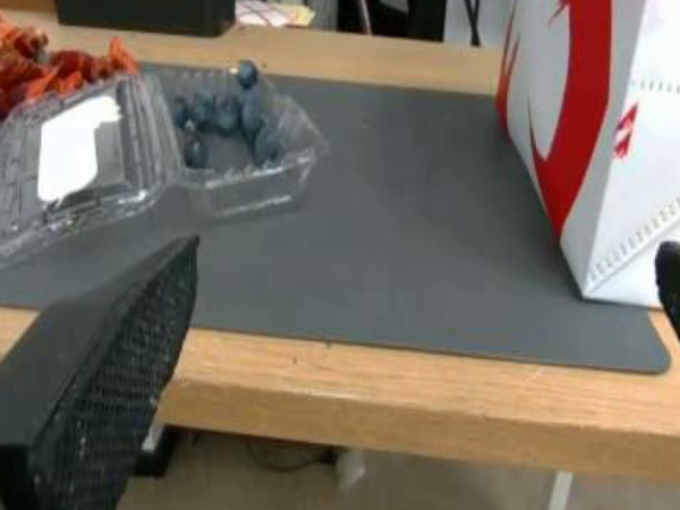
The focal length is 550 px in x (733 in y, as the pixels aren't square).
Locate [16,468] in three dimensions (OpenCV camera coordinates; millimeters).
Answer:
(-39, 19, 70)

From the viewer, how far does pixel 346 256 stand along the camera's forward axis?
0.341 m

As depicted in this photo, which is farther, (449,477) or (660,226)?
(449,477)

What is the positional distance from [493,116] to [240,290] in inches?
13.95

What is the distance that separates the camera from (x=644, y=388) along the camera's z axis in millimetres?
257

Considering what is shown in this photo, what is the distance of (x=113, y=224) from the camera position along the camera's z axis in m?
0.353

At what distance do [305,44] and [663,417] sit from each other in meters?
0.614

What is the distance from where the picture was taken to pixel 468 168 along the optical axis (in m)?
0.453

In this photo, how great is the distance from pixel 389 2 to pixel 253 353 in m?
2.535

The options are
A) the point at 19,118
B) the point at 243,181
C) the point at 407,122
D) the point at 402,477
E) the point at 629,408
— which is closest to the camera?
the point at 629,408

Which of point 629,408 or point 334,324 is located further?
point 334,324

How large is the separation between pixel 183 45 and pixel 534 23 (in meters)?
0.487

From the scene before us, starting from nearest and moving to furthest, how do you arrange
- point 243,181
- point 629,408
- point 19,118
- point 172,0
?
point 629,408 < point 243,181 < point 19,118 < point 172,0

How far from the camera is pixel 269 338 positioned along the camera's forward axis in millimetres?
280

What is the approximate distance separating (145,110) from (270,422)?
237mm

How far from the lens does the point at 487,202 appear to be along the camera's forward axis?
0.405 m

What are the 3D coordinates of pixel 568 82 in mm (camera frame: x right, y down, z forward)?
(143, -81, 331)

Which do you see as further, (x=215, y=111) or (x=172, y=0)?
(x=172, y=0)

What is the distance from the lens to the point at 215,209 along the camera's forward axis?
365 millimetres

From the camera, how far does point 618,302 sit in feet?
1.013

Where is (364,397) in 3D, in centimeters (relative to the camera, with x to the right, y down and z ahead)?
(1.1, 4.8, 25.1)

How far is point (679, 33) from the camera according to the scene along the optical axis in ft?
0.832

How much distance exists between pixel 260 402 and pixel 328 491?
3.342 feet
